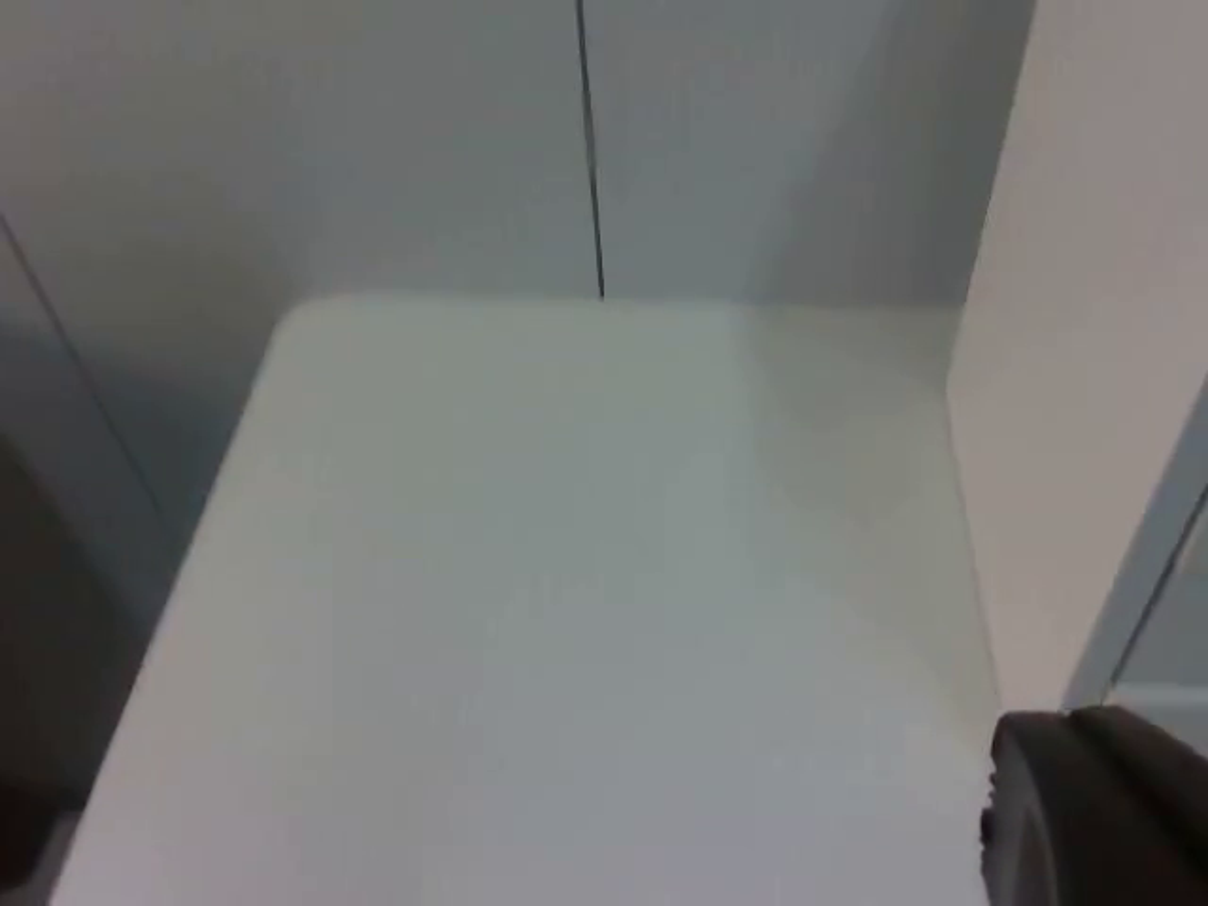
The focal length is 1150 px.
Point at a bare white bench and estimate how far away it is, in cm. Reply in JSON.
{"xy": [569, 625], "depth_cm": 60.4}
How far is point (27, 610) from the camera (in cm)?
104.0
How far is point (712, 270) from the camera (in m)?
0.743
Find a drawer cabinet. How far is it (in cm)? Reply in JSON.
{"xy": [1086, 340], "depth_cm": 44.7}
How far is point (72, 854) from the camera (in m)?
0.535
